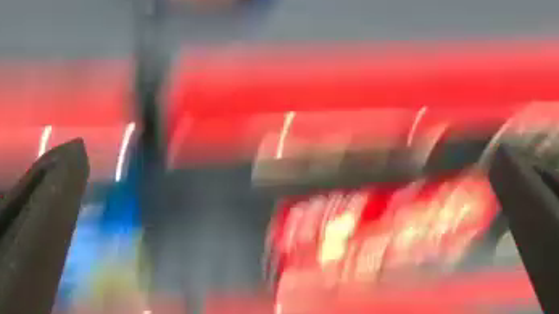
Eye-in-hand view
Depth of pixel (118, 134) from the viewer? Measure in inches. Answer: 11 in
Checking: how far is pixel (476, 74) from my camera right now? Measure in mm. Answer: 310 mm
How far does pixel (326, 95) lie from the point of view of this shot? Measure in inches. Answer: 12 in
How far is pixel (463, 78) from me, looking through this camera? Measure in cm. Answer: 31 cm
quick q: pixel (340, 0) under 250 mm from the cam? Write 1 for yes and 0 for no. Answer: 0
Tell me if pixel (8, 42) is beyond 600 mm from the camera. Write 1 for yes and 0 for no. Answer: 0
